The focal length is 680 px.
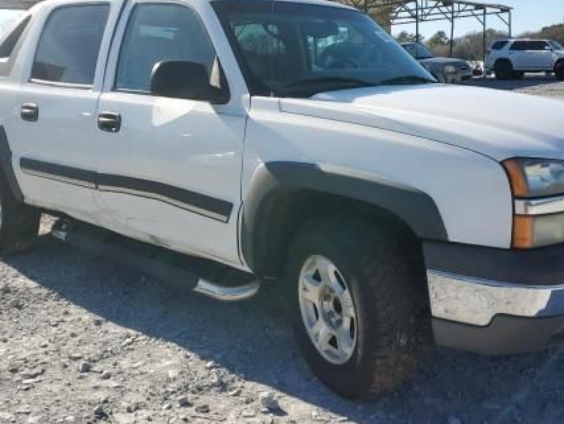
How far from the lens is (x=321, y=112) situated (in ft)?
9.57

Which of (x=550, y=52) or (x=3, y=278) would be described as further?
(x=550, y=52)

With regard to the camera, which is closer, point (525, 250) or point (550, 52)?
point (525, 250)

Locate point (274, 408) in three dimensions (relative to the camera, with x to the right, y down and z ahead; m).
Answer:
(-0.03, 0.87, 3.01)

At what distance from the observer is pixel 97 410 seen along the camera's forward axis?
9.92 ft

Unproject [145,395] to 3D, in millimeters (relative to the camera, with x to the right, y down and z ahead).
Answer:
(-620, 839, 3148)

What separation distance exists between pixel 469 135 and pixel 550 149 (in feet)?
0.98

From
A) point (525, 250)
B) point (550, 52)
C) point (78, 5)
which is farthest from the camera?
point (550, 52)

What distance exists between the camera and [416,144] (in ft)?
8.46

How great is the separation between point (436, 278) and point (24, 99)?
3.16m

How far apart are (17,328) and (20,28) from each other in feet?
7.26

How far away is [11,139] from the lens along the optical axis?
15.4ft

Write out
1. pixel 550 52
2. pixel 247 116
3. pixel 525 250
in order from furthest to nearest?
pixel 550 52 → pixel 247 116 → pixel 525 250

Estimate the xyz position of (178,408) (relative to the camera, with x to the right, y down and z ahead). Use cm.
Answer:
(-45, 87, 303)

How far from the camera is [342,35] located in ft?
12.9

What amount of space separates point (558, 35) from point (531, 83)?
4243cm

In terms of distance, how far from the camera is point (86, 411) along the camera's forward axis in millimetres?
3020

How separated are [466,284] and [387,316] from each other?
15.7 inches

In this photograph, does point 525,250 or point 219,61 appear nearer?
point 525,250

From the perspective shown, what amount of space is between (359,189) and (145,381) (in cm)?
144

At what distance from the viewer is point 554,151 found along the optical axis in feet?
8.14

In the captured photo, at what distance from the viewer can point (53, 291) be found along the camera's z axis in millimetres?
4553

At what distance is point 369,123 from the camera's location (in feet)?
9.01
